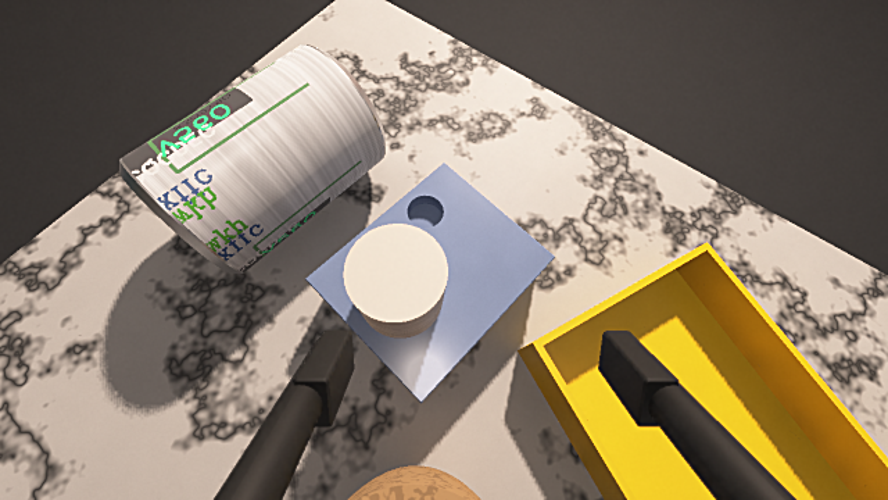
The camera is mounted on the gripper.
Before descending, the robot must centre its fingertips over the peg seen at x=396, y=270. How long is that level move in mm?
42 mm

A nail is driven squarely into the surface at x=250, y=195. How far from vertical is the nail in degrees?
50 degrees

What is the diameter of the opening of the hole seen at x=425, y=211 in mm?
19 mm

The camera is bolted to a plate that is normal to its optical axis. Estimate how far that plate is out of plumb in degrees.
68 degrees

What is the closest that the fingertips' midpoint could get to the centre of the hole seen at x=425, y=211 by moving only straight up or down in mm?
81 mm

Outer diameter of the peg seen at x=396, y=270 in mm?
40 mm

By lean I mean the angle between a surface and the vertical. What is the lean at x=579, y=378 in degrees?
90 degrees

